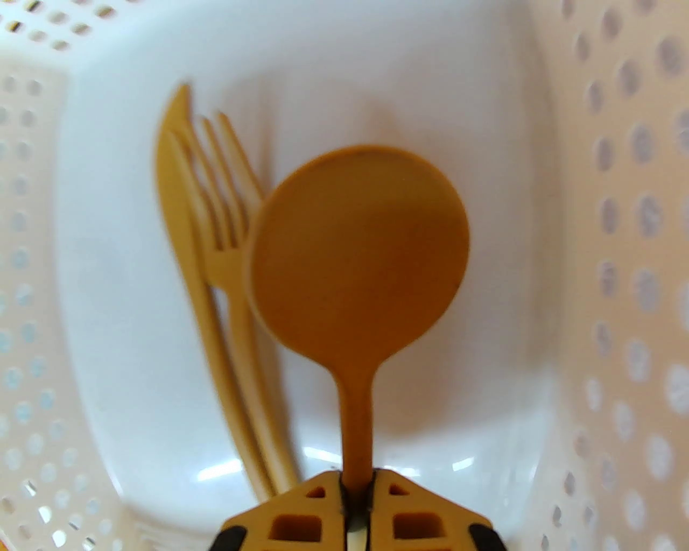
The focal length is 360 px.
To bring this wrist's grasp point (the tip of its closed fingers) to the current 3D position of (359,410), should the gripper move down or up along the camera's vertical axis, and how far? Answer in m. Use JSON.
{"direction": "up", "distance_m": 0.023}

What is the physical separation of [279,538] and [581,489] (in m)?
0.085

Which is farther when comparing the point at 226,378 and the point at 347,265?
the point at 226,378

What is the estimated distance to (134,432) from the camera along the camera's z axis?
0.396 ft

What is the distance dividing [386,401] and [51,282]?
0.139 metres

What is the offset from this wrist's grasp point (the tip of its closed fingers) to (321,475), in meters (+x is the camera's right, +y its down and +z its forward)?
(-0.009, -0.004, -0.007)

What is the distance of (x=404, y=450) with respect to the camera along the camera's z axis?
106mm

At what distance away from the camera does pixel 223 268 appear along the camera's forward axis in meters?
0.099

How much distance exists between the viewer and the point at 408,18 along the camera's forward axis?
0.080 metres

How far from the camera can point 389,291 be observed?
0.241ft

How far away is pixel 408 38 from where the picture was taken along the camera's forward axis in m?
0.081

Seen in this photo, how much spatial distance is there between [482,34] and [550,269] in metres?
0.072

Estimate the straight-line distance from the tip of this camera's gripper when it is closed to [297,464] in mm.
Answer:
30

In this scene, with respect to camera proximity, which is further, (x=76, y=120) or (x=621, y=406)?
(x=76, y=120)

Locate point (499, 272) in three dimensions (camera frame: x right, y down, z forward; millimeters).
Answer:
(40, -6, 91)

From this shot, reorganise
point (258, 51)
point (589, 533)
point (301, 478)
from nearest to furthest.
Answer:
point (589, 533) < point (258, 51) < point (301, 478)

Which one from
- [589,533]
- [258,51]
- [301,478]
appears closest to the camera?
[589,533]

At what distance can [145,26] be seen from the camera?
0.284 feet

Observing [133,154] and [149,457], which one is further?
[149,457]

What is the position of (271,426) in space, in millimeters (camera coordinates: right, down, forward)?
(-25, 41, 107)

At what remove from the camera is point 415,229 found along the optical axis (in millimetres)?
72

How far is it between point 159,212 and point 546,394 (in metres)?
0.134

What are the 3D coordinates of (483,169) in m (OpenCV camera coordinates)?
(0.035, -0.033, 0.087)

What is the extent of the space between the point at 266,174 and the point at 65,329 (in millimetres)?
111

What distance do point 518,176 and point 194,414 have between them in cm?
12.8

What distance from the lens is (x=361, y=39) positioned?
0.272 ft

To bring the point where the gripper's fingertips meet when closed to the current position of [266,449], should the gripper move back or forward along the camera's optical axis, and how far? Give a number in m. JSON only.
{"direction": "forward", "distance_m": 0.019}
